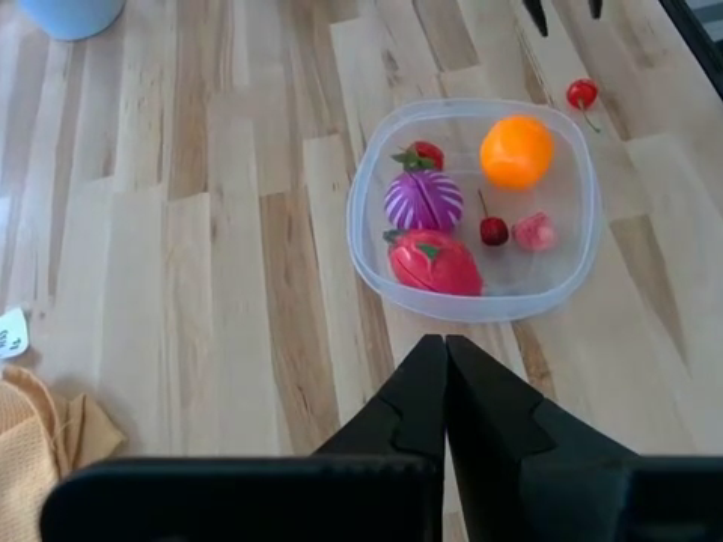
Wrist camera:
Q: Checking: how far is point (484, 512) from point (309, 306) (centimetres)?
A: 31.0 centimetres
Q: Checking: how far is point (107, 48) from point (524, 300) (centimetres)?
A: 51.0 centimetres
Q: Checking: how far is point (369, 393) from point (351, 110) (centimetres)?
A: 25.6 centimetres
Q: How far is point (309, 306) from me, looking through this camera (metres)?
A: 0.376 metres
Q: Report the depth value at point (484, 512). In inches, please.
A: 2.8 inches
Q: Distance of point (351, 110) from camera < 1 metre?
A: yep
